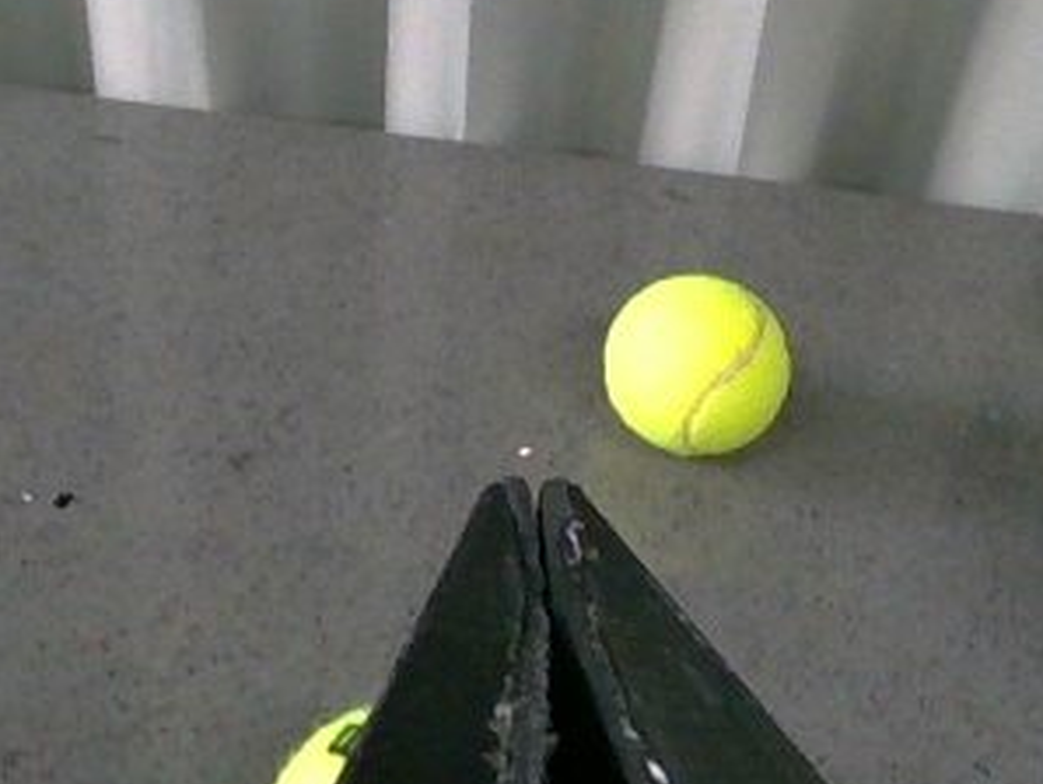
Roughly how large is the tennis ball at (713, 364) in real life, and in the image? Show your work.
Actual size ~ 6.6 cm
Opposite edges: (603, 364), (789, 364)
Size in pixels = 789 - 603 = 186 px
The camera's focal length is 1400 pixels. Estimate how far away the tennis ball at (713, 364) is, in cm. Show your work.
Depth = focal length * actual size / size in pixels = 1400 * 6.6 / 186 = 49.7 cm
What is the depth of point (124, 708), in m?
0.420
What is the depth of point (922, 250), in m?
0.655
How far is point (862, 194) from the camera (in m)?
0.694
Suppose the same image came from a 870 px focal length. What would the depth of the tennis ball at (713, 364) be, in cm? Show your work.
Depth = focal length * actual size / size in pixels = 870 * 6.6 / 186 = 30.9 cm
